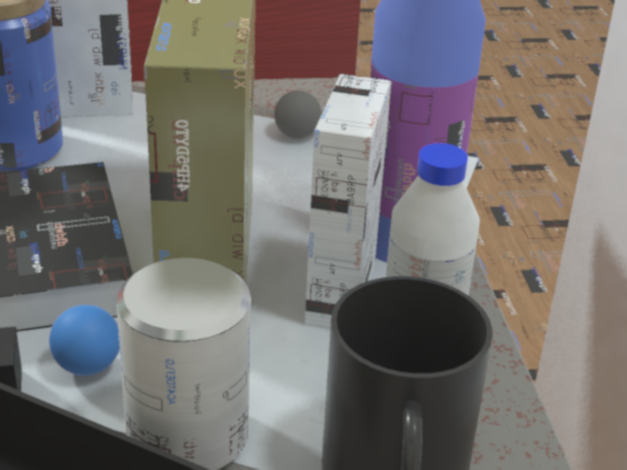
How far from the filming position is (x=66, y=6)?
93.8 centimetres

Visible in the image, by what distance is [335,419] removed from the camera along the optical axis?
605 millimetres

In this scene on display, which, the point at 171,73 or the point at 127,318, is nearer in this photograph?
the point at 127,318

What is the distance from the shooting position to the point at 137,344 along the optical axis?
587 millimetres

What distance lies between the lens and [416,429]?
54.9 cm

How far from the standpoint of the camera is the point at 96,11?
944 millimetres

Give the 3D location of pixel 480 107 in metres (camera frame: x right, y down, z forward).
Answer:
(0.464, -0.355, 3.036)

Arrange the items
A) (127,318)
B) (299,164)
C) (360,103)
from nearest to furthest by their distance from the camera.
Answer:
(127,318), (360,103), (299,164)

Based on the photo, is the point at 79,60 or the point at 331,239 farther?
the point at 79,60

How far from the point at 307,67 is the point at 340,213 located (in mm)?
707

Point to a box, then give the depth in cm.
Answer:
(201, 130), 66.8 cm

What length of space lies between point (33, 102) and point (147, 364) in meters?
0.37

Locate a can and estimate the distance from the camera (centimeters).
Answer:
[186,359], 58.4 centimeters

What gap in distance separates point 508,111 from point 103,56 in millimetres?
2188

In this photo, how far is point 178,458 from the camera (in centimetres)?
57.5

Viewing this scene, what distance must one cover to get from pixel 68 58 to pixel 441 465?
544 mm

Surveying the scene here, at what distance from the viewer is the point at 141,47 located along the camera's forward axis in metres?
1.34

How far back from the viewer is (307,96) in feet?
3.15

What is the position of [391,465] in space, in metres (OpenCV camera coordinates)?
(0.042, 0.125, 0.593)
